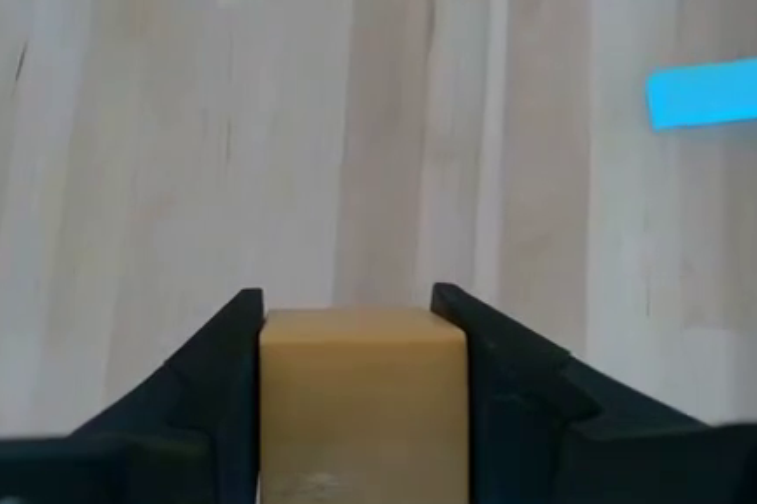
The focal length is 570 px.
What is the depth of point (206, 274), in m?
0.358
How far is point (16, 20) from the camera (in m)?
0.418
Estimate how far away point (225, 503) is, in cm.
6.9
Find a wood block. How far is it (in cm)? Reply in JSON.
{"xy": [363, 367], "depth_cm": 8.2}
